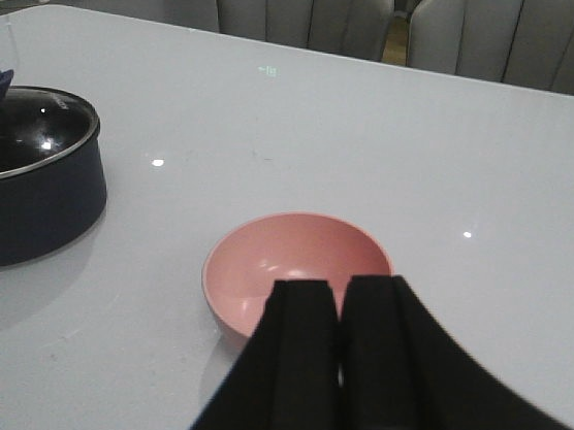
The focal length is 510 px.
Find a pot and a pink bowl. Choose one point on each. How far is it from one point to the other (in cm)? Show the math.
Pot: pixel (54, 194), depth ≈ 41.2 cm
Pink bowl: pixel (296, 245), depth ≈ 41.6 cm
Difference in the image plane ≈ 19.9 cm
Depth difference = 41.6 - 41.2 = 0.4 cm
Total distance = sqrt(difference in the image plane^2 + depth difference^2) = sqrt(19.9^2 + 0.4^2) = 19.9 cm
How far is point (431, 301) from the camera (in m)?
0.424
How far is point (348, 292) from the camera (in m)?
0.111
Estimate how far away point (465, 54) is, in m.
1.239
